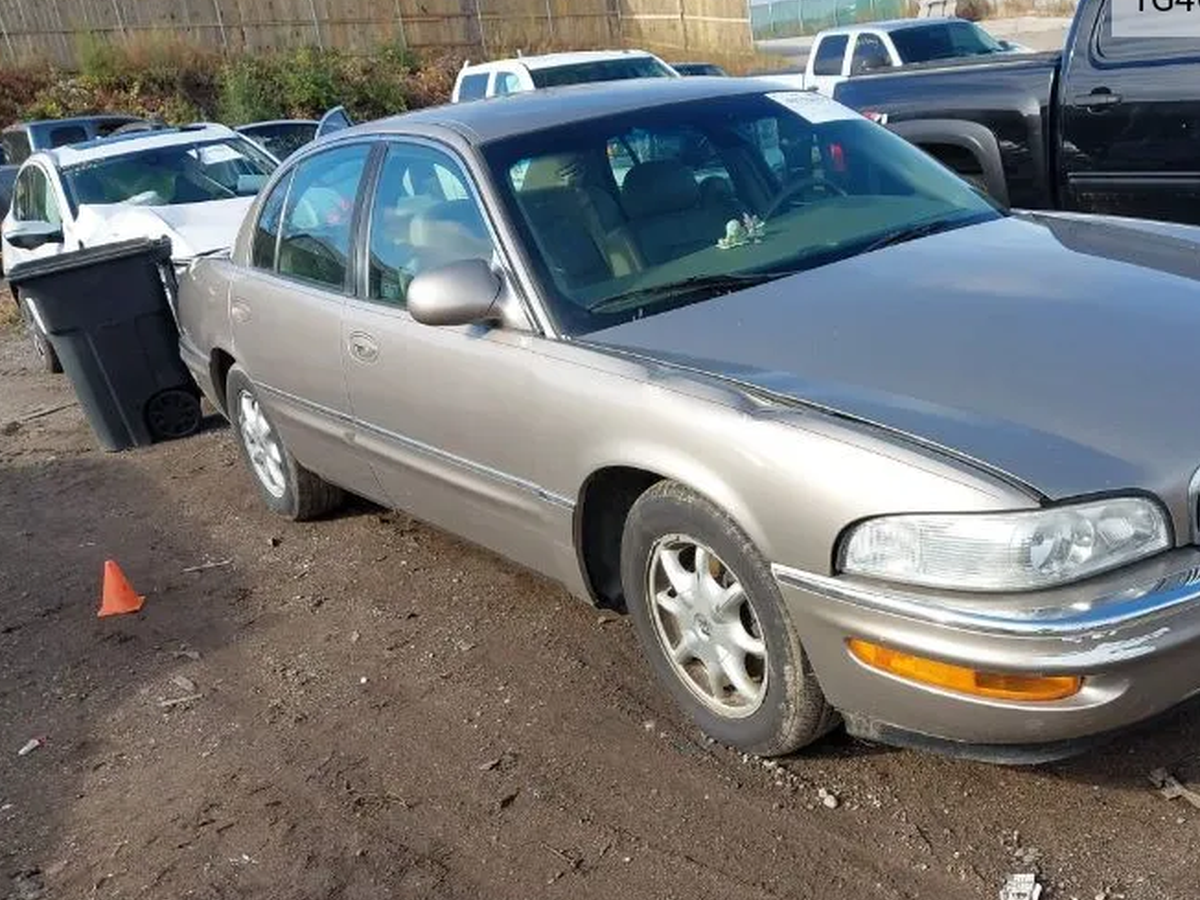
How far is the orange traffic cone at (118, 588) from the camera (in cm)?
494.1
